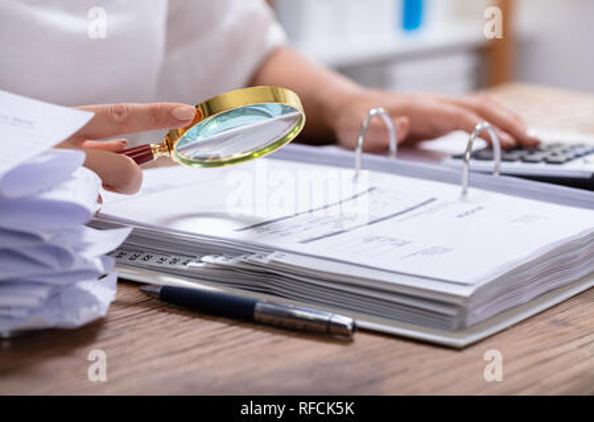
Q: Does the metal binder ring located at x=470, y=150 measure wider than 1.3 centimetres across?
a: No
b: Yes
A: b
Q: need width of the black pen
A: 1.0 centimetres.
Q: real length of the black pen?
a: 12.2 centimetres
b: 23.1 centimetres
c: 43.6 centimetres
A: a
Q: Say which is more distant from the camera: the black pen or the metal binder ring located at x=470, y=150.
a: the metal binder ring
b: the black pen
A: a
